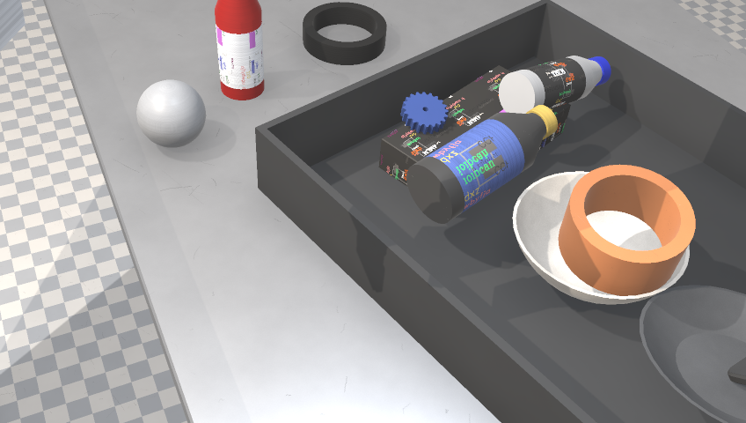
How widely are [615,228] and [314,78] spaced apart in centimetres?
37.3

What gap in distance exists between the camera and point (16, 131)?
7.082ft

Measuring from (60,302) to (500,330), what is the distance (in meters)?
1.348

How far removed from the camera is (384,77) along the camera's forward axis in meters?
0.805

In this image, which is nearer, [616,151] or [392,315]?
[392,315]

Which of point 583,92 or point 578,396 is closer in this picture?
point 578,396

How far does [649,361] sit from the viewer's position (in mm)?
666

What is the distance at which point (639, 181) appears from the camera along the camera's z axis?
67.4 cm

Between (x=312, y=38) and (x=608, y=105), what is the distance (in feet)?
1.126

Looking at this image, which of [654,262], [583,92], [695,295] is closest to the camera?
[654,262]

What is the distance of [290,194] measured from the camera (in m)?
0.736

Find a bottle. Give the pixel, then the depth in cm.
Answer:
[552,83], 78.9 cm

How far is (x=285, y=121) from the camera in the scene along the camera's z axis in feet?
2.442

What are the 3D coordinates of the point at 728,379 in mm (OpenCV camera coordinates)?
(271, 128, 620)

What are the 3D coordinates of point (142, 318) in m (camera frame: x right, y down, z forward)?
(-0.497, 0.230, 1.753)

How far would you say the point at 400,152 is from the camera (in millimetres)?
776

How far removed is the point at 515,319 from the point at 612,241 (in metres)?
0.133

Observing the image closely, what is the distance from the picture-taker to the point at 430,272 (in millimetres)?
720
